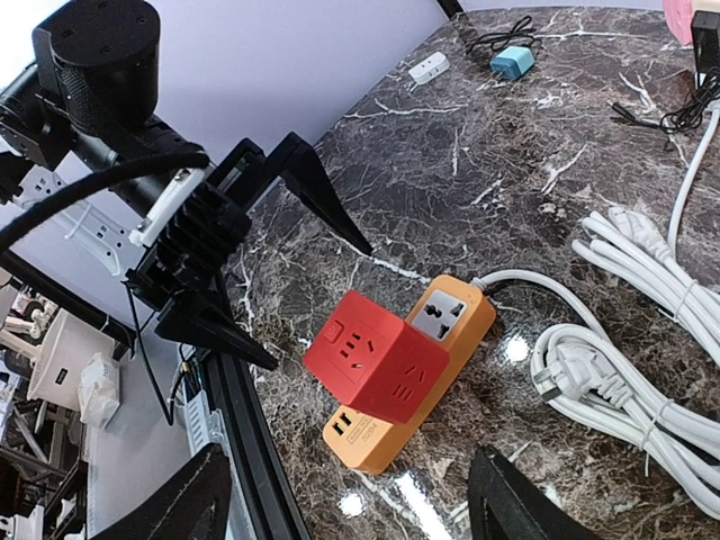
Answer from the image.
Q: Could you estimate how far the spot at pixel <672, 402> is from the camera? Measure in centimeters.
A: 14.7 cm
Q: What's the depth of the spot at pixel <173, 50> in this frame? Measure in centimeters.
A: 54.8 cm
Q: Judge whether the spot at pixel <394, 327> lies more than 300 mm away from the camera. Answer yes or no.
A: no
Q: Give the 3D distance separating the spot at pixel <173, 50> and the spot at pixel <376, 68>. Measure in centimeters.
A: 39.5 cm
